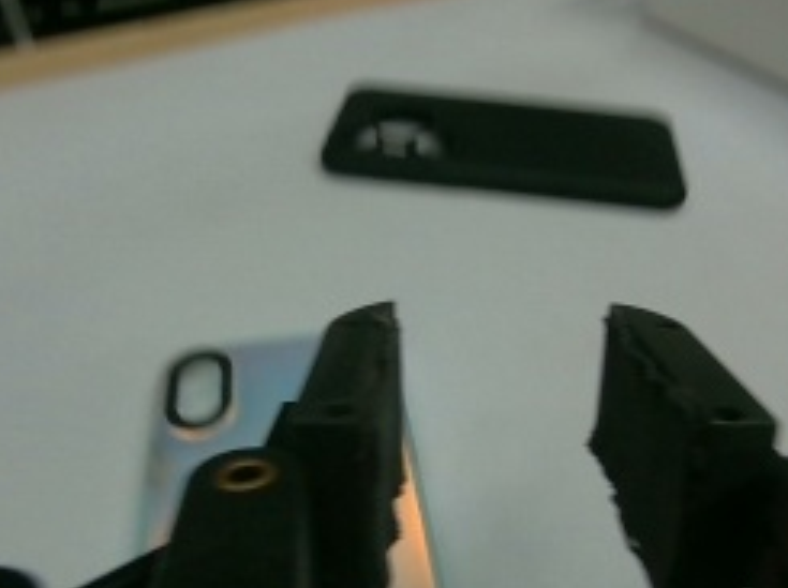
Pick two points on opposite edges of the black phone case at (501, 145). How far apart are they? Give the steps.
Real size ≈ 15.9 cm
Opposite edges: (335, 128), (677, 164)
Size in the image = sqrt((677 - 335)^2 + (164 - 128)^2) = 344 px
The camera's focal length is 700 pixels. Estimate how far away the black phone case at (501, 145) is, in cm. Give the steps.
Depth = focal length * real size / size in the image = 700 * 15.9 / 344 = 32.4 cm
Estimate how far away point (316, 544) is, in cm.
8.0
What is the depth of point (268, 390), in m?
0.214
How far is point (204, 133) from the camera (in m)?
0.335
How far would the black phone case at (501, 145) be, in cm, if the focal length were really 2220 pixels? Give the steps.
Depth = focal length * real size / size in the image = 2220 * 15.9 / 344 = 102.6 cm
